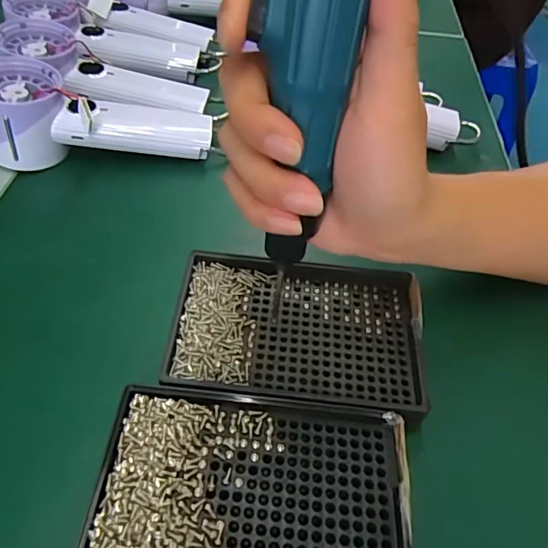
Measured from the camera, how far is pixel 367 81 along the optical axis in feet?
0.589

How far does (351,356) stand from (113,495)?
13.9 cm

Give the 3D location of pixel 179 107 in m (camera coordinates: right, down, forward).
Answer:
(-0.079, -0.139, 0.387)

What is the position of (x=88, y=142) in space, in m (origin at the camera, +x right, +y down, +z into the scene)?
(-0.145, -0.103, 0.358)

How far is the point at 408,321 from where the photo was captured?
284 millimetres

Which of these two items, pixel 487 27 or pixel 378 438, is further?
pixel 487 27

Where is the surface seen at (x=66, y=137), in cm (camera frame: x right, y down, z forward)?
(-16.0, -10.5, 35.3)

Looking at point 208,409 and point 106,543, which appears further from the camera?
point 208,409

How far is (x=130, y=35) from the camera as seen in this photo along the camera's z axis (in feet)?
1.462

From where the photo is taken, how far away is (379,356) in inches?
10.58

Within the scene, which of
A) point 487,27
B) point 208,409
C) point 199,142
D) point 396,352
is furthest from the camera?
point 487,27

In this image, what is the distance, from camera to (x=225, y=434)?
23.2 cm

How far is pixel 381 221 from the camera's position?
0.211 meters

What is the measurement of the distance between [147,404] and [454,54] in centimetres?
51.1

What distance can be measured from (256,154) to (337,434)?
143 millimetres

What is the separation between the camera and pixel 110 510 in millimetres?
204

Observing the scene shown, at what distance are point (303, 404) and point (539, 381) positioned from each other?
0.518 feet

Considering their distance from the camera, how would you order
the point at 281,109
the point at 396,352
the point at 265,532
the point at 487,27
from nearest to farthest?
the point at 281,109 → the point at 265,532 → the point at 396,352 → the point at 487,27

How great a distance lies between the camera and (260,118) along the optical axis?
0.590 feet

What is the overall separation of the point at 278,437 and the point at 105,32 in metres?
0.403

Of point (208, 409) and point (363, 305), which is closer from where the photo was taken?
point (208, 409)

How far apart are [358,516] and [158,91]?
350 millimetres

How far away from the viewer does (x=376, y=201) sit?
203mm
